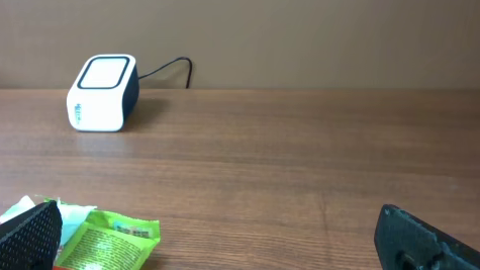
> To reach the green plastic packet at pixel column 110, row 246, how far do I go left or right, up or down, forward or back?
left 0.088 meters; down 0.148 meters; forward 0.119 meters
